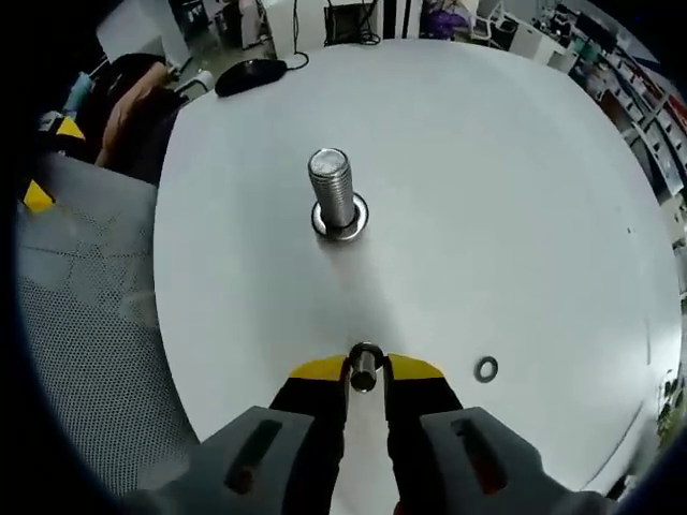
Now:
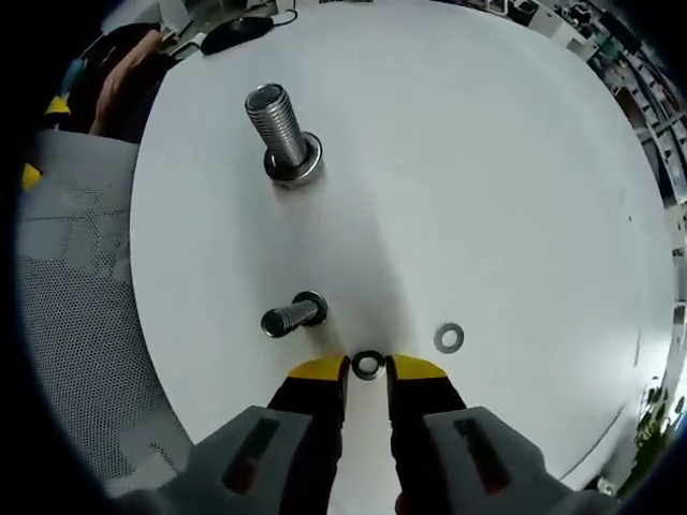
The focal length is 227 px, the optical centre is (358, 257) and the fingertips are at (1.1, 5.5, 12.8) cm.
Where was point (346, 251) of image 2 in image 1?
[391, 302]
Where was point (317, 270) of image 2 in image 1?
[362, 320]
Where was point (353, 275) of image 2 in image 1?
[398, 322]
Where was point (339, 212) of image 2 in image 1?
[383, 268]
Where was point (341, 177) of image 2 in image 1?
[382, 234]
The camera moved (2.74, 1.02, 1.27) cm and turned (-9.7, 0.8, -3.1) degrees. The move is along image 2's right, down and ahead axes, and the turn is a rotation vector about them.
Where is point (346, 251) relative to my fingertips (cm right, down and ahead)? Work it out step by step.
Same point in image 1: (391, 302)
Lens distortion: small
Corrected for the turn = (391, 302) rotated by (9.7, -0.8, 3.1) degrees = (386, 265)
Shift in x = 386 - 346 = 40 px
Pixels from centre = 386 - 358 = 28 px
Depth = (focal length × move right - pixels from centre × move ahead) / shift = (227 × 2.74 - 28 × 1.27) / 40 = (621.98 - 35.56) / 40 = 586.42 / 40 = 14.7 cm
Right of the camera = (x - centre x) × depth / focal length = (346 - 358) × 14.7 / 227 = -0.8 cm
Down from the camera = (y - centre y) × depth / focal length = (251 - 257) × 14.7 / 227 = -0.4 cm
From the fingertips = (right, down, depth) - fingertips = (-0.8, -0.4, 14.7) - (1.1, 5.5, 12.8) = (-1.9, -5.9, 1.9) cm
Between the fingers? no
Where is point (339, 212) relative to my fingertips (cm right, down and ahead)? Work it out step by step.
Same point in image 1: (383, 268)
Lens distortion: small
Corrected for the turn = (383, 268) rotated by (9.7, -0.8, 3.1) degrees = (380, 231)
Shift in x = 380 - 339 = 41 px
Pixels from centre = 380 - 358 = 22 px
Depth = (focal length × move right - pixels from centre × move ahead) / shift = (227 × 2.74 - 22 × 1.27) / 41 = (621.98 - 27.94) / 41 = 594.04 / 41 = 14.5 cm
Right of the camera = (x - centre x) × depth / focal length = (339 - 358) × 14.5 / 227 = -1.2 cm
Down from the camera = (y - centre y) × depth / focal length = (212 - 257) × 14.5 / 227 = -2.9 cm
From the fingertips = (right, down, depth) - fingertips = (-1.2, -2.9, 14.5) - (1.1, 5.5, 12.8) = (-2.3, -8.4, 1.7) cm
Between the fingers? no
